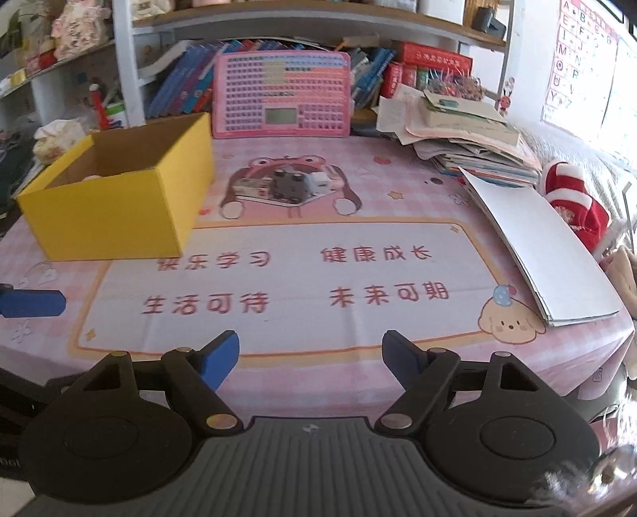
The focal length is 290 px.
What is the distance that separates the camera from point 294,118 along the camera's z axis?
613mm

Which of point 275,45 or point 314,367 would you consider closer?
point 314,367

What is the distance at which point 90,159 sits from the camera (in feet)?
1.32

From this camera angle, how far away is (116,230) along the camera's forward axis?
0.30m

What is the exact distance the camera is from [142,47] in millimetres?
551

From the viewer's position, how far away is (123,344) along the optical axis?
0.813 ft

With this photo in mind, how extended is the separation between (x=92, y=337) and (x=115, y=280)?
3.21 inches

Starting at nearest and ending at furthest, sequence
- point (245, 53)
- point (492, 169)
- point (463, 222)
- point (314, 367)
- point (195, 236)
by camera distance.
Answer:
1. point (314, 367)
2. point (195, 236)
3. point (463, 222)
4. point (492, 169)
5. point (245, 53)

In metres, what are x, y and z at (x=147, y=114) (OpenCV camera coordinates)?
(-0.435, -0.418, 0.656)

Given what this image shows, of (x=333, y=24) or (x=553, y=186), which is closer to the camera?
(x=333, y=24)

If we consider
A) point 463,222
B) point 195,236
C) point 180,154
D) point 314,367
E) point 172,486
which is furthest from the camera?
point 463,222

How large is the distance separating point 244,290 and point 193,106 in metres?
0.61

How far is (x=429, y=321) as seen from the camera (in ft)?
0.92

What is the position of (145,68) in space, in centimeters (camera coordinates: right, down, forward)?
(-39.3, -48.4, 52.9)

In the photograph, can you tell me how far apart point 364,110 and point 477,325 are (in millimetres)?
617

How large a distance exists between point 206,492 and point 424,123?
618mm

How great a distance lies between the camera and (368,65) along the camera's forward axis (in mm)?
607

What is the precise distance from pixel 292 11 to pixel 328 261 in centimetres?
63.4

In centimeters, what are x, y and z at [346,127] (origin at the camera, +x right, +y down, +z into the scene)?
(9.2, -31.7, 62.5)

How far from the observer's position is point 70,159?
34.8 cm

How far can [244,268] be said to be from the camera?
0.33 m

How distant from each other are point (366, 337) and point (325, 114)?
536mm

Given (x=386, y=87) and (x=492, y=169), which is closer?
(x=492, y=169)
